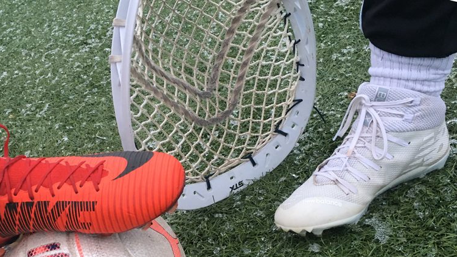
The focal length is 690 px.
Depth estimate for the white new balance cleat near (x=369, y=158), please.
approx. 89.8 cm
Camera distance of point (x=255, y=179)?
approx. 102.4 cm
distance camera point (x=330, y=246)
approx. 88.1 cm
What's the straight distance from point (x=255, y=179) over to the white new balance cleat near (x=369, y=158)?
approx. 18.5 cm
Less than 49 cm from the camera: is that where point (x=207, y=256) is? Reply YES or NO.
NO
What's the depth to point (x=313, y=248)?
approx. 88.7 cm
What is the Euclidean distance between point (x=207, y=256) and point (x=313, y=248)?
approx. 14.3 cm
